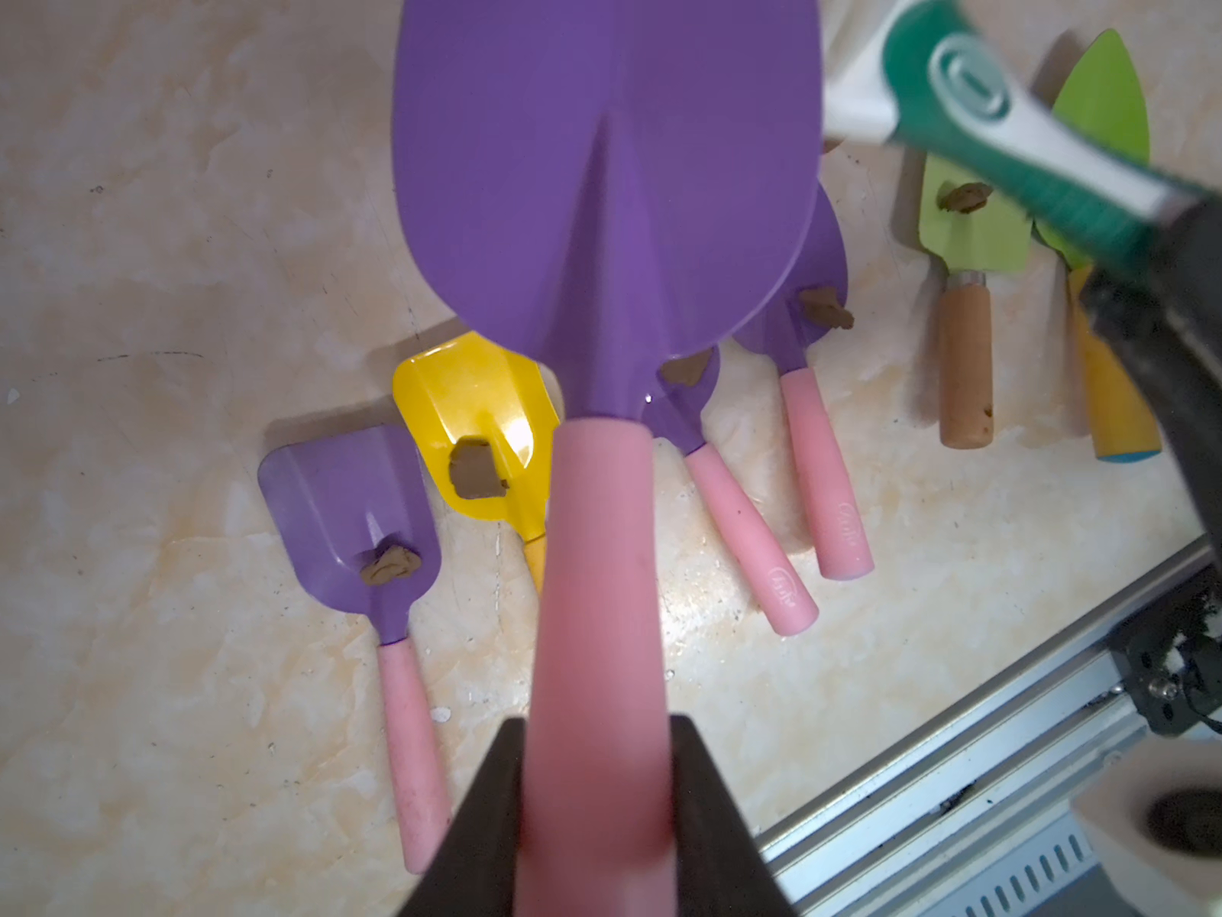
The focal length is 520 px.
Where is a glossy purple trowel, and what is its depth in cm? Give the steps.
Position in the image: (674, 409)
Edge pixels: (679, 382), (775, 631)
Size in the image = sqrt((775 - 679)**2 + (631 - 382)**2) = 267 px
Physical size ~ 13.2 cm
Depth = focal length * physical size / size in the image = 520 * 13.2 / 267 = 25.7 cm
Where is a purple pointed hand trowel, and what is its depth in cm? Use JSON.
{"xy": [343, 485], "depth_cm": 25.0}
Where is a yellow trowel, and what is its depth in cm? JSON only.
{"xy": [470, 393], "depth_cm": 25.6}
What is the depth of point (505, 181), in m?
0.089
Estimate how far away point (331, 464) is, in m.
0.246
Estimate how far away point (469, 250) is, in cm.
9.1
